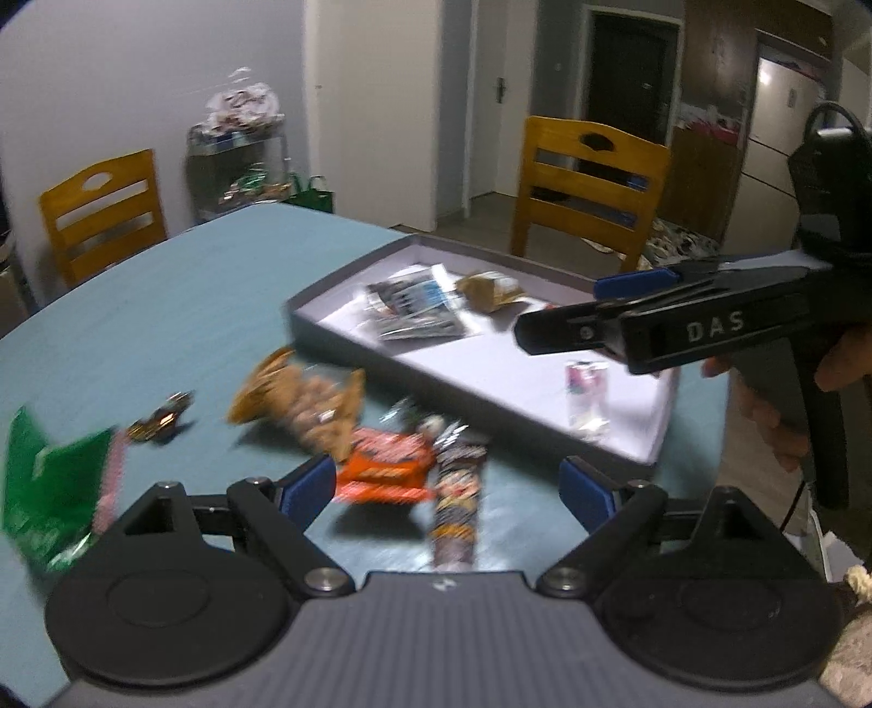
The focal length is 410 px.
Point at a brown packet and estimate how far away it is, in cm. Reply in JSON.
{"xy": [491, 288], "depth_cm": 37.7}
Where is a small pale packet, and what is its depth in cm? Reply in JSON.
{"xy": [586, 392], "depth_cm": 31.4}
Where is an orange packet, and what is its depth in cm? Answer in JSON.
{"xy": [382, 469], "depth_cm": 22.1}
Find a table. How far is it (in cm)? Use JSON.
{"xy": [180, 305], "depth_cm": 41.3}
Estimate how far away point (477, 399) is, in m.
0.261
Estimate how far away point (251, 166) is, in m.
1.364
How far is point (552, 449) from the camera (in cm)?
24.8
